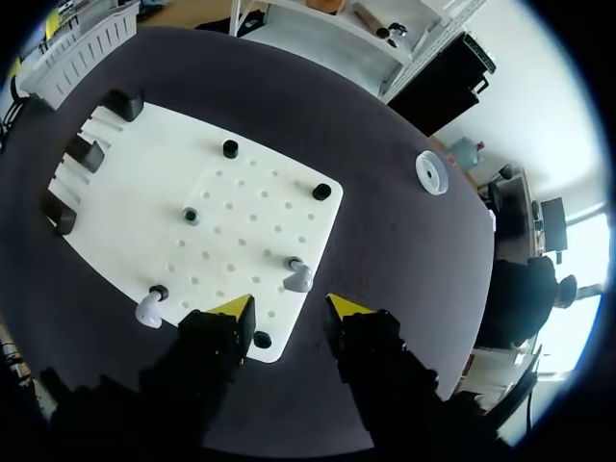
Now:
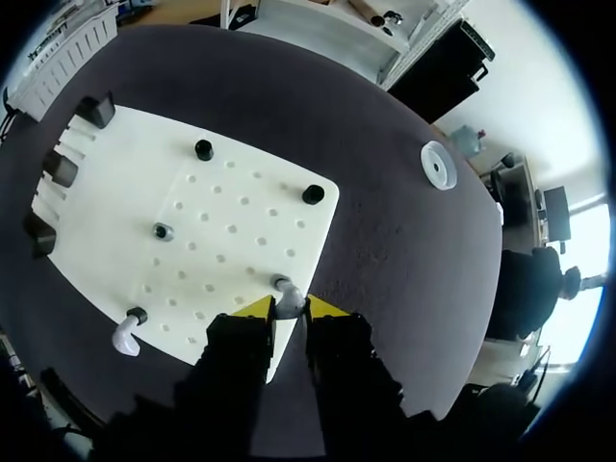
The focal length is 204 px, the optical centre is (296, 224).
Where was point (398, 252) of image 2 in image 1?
[394, 247]
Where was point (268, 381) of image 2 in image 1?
[273, 360]
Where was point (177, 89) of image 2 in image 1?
[202, 93]
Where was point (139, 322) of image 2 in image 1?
[161, 298]
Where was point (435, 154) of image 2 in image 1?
[429, 162]
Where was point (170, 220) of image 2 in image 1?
[198, 207]
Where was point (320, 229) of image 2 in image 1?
[327, 221]
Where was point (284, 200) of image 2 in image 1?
[297, 195]
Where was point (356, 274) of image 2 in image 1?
[357, 263]
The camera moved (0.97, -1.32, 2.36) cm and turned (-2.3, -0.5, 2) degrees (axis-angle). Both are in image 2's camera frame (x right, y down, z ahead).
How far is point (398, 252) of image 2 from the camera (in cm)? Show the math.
Match in image 1: (394, 247)
Lens distortion: too large to triangulate
Depth: about 16.4 cm
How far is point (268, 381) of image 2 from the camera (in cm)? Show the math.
Match in image 1: (273, 360)
Lens distortion: too large to triangulate
Depth: about 11.4 cm
